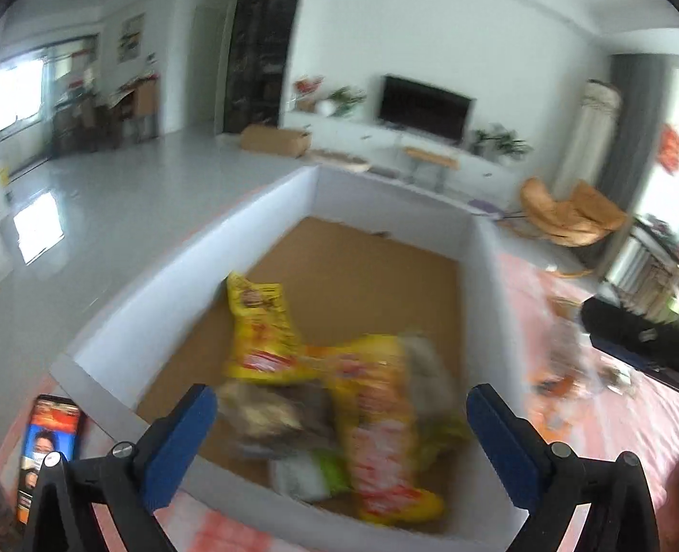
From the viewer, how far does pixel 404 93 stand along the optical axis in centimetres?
237.8

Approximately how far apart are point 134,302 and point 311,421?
16.6cm

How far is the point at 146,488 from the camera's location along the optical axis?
0.048 m

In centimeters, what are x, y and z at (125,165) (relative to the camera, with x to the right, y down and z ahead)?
(-221.5, -119.9, 233.1)

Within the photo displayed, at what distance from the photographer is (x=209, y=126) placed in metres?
3.426

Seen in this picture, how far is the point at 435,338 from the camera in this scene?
33.4cm

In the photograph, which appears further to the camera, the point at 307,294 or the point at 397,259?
the point at 397,259

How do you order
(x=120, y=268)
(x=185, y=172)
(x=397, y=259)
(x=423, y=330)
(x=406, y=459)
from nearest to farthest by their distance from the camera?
(x=406, y=459) < (x=423, y=330) < (x=397, y=259) < (x=120, y=268) < (x=185, y=172)

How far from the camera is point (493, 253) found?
1.083ft

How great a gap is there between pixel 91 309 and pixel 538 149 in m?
3.582

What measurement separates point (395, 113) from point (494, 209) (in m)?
1.290

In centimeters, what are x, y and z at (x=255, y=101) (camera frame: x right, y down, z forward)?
(-89.6, -190.0, 271.3)

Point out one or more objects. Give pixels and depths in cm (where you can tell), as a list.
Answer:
- yellow snack packet [384, 451]: 18.0 cm
- snacks [336, 403]: 20.1 cm
- phone [48, 446]
- white box [259, 210]: 36.3 cm
- striped tabletop [600, 427]

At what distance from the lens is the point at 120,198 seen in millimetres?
1791

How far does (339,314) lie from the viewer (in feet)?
1.112

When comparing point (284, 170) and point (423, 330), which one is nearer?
point (423, 330)

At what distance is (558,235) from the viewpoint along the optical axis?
1.496 metres

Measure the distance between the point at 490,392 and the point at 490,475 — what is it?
0.377ft
